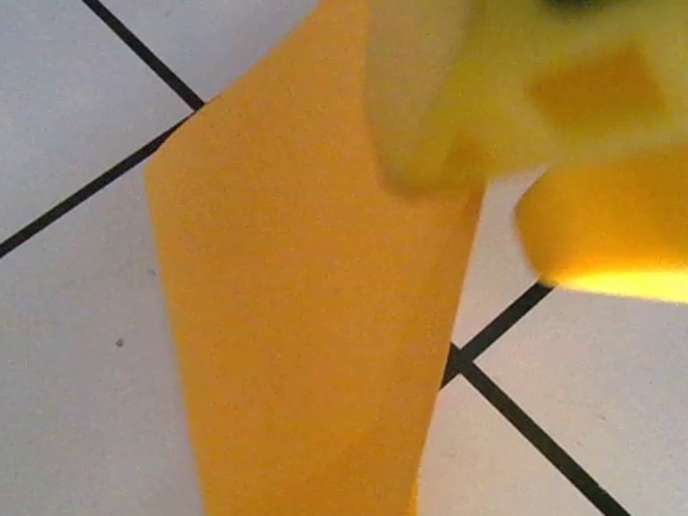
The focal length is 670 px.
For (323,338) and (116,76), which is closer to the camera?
(323,338)

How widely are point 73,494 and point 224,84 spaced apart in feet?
0.382

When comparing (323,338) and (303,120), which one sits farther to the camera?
(303,120)

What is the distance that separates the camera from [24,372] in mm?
155

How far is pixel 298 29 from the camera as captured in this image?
199 mm

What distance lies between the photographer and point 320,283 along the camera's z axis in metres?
0.159

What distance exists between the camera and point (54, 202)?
0.587ft

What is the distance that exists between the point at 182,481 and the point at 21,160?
103 millimetres

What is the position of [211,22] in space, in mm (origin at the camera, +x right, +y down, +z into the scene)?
(-40, -70, 207)

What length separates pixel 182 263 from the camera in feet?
0.542

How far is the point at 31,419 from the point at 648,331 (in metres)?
0.141

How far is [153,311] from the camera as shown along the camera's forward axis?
16.0 centimetres

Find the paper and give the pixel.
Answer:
(298,330)

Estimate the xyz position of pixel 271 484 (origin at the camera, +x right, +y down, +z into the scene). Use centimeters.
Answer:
(-1.5, 4.8, 13.9)

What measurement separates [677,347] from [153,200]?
132 mm

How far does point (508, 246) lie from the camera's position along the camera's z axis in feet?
0.528

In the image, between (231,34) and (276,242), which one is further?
(231,34)

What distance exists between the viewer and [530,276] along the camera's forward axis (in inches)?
6.16
